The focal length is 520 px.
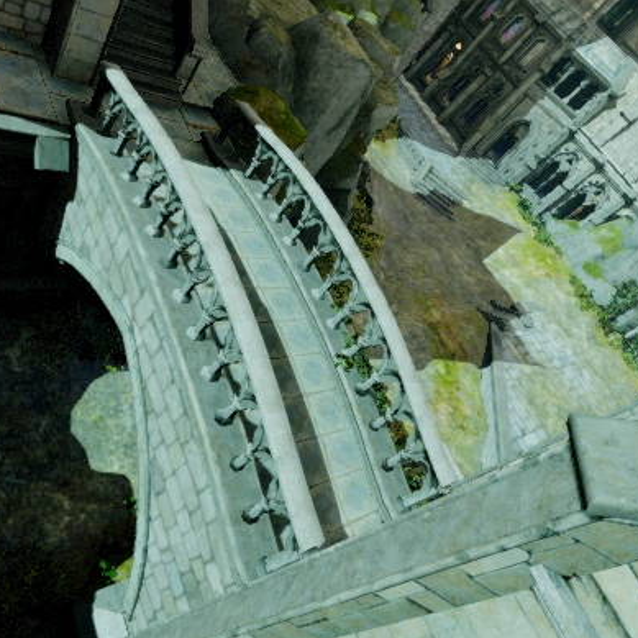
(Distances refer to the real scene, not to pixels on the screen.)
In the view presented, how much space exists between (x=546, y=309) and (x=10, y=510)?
3097 cm

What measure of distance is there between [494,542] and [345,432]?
574cm

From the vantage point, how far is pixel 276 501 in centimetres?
659

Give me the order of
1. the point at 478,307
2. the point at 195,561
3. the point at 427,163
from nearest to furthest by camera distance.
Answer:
1. the point at 195,561
2. the point at 478,307
3. the point at 427,163

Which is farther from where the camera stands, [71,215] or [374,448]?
[71,215]

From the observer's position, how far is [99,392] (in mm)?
13735

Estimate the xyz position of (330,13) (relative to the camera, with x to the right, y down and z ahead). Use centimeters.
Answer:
(25, -899, 1576)

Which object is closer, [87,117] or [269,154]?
[87,117]

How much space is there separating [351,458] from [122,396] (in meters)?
7.79

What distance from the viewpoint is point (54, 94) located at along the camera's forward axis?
398 inches

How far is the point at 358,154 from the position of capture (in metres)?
21.0

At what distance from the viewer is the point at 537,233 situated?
3922cm

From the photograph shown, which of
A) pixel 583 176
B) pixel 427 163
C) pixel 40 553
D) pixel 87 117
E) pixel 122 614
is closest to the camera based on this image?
pixel 122 614

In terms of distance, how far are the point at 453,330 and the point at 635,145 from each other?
71.2 feet

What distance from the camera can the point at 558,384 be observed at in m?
28.5

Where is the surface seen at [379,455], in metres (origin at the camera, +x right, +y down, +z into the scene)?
(1.01, 2.39, 9.28)

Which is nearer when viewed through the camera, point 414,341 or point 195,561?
point 195,561

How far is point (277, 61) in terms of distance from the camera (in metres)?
15.3

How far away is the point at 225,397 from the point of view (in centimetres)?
757

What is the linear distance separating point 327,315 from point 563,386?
2269 centimetres

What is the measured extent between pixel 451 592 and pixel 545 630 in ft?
2.20

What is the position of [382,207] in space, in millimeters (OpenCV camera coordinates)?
(3456, -6276, 30383)

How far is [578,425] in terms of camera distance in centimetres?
353
